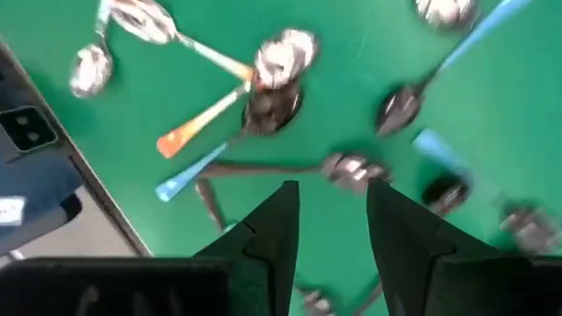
lateral and vertical TCP move to the silver spoon @ column 92, row 71 (m; positive means right and up)	[-0.203, 0.013]
the orange handle @ column 172, row 141 lateral offset from jaws (m; use signs: + is right)	-0.139
the silver spoon @ column 92, row 71 along-axis offset from the jaw tips (m)	0.202
the light-blue-handled spoon @ column 400, row 106 left-right relation to gripper	right
TCP to the orange handle @ column 172, row 141 along tool axis (m)	0.208
